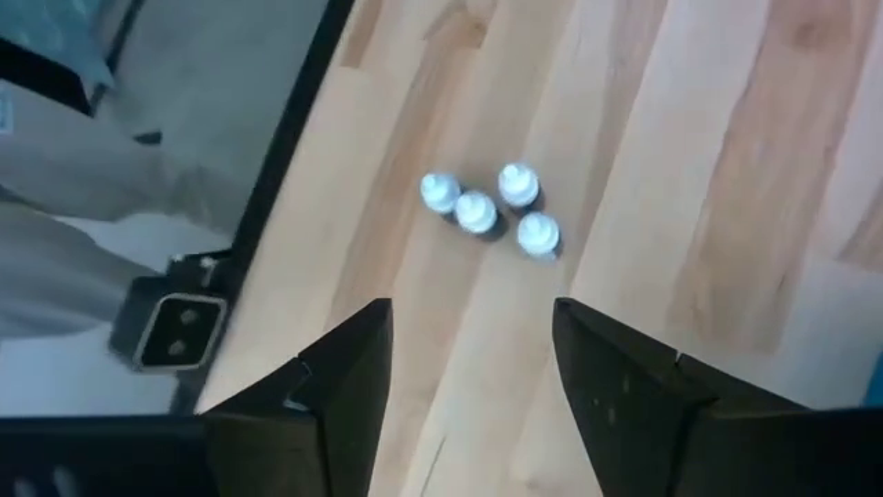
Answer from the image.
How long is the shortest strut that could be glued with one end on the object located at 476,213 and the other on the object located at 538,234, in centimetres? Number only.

1.3

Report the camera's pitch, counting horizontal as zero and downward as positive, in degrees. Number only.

69

